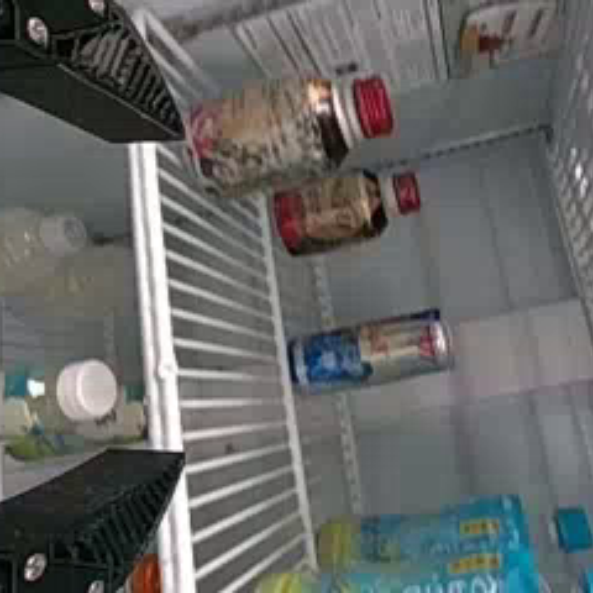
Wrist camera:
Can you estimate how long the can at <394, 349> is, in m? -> 0.127 m
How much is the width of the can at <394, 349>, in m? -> 0.049 m
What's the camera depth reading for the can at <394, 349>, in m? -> 0.420 m
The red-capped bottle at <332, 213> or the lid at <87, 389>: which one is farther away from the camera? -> the red-capped bottle
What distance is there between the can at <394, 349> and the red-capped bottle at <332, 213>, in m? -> 0.132 m
